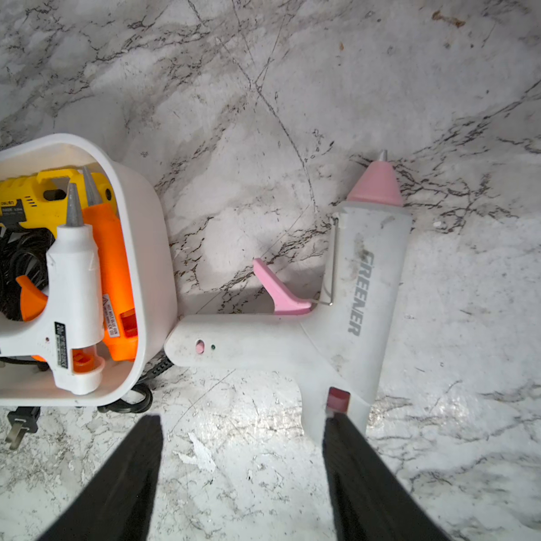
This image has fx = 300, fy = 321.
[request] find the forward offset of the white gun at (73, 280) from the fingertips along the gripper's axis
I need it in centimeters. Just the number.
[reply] 9.7
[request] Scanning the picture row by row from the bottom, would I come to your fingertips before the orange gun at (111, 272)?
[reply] yes
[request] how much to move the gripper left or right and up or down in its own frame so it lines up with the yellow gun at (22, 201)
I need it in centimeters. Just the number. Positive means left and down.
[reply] 16.5, -2.6
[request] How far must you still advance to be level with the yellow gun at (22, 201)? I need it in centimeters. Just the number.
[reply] 15.5
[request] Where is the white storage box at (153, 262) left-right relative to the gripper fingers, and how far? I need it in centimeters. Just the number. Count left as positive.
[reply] 6.1
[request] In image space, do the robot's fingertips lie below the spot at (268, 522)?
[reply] no
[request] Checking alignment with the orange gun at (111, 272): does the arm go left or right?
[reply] left
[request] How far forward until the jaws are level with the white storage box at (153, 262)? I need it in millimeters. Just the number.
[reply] 118
